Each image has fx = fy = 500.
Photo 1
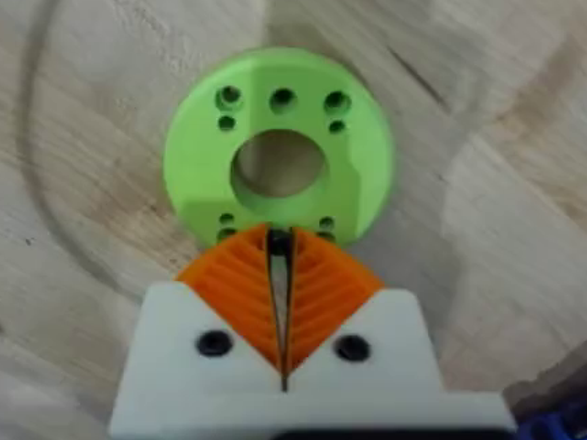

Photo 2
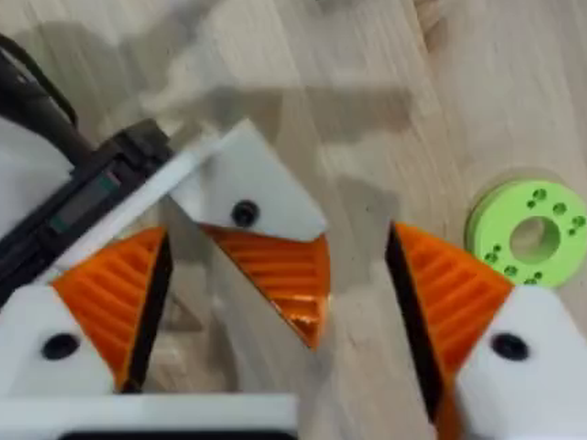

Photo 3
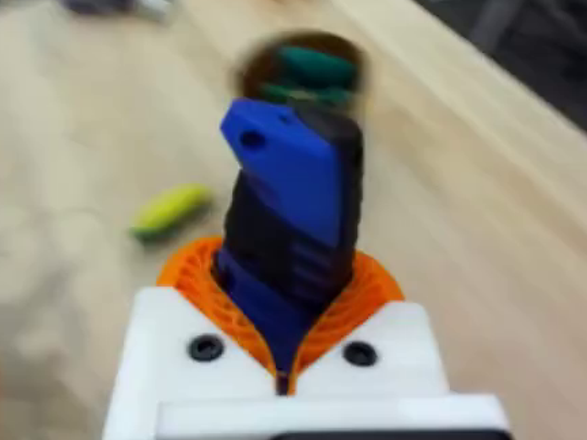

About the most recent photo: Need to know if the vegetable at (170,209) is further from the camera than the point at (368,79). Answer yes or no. no
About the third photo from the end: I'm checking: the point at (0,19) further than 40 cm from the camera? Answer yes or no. no
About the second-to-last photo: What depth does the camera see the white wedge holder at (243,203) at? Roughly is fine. 19 cm
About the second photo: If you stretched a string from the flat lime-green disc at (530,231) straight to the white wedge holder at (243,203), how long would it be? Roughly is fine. 29 cm
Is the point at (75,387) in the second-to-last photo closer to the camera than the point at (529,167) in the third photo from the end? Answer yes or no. yes
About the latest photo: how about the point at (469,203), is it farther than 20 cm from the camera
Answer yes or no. yes
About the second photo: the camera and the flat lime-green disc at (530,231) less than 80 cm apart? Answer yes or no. yes
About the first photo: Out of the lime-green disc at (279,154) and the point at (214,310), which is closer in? the point at (214,310)
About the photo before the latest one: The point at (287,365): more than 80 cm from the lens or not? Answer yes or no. no
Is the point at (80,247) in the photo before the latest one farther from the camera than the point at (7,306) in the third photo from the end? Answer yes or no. no
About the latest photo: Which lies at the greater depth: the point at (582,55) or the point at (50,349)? the point at (582,55)
